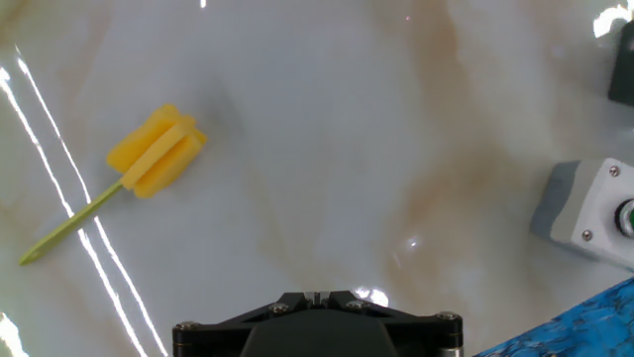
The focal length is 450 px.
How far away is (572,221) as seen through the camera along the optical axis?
33.8cm

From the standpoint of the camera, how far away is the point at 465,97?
39.9 centimetres

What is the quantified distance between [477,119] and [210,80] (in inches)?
9.51

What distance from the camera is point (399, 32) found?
400 mm

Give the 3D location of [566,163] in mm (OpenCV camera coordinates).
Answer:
(208, -18, 381)

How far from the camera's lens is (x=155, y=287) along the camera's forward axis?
0.403 meters

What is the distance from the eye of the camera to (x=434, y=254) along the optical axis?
400 millimetres

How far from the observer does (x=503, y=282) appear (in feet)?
1.310

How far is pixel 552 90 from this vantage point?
15.68 inches

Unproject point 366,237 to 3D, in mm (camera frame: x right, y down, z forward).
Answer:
(40, 47, 401)

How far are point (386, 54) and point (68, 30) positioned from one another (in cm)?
28.7

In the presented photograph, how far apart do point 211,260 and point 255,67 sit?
17.7cm

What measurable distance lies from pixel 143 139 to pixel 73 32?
134 millimetres

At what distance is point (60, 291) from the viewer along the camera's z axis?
405 millimetres

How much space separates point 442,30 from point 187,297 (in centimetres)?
33.0

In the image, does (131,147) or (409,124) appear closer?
(131,147)

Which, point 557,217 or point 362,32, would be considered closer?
point 557,217

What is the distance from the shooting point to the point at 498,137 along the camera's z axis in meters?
0.399

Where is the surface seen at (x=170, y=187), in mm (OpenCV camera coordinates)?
(-135, 3, 404)

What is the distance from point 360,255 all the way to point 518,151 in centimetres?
16.8
